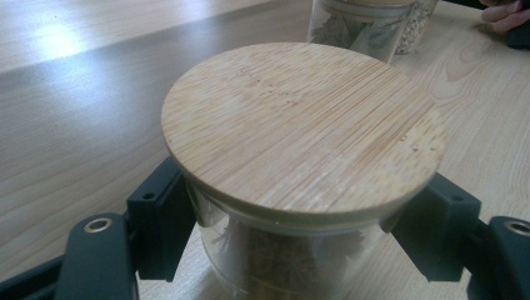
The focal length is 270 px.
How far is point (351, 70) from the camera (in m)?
0.09
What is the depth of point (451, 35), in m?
0.35
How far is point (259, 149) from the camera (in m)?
0.06
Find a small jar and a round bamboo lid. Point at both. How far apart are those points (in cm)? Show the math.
Small jar: pixel (358, 25), depth ≈ 16.8 cm
Round bamboo lid: pixel (303, 128), depth ≈ 6.8 cm
Gap across the image ≈ 8.7 cm
Depth gap = 16.8 − 6.8 = 10.0 cm
Distance = √(gap across the image² + depth gap²) = √(8.7² + 10.0²) = 13.3 cm
